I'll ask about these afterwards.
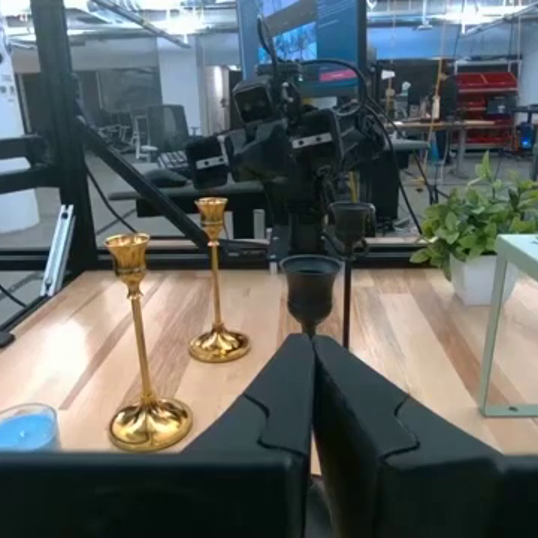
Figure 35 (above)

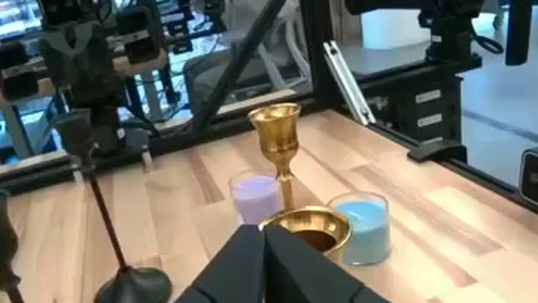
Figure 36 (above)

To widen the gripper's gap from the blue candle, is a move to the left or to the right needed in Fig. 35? Right.
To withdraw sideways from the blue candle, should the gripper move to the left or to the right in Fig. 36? Left.
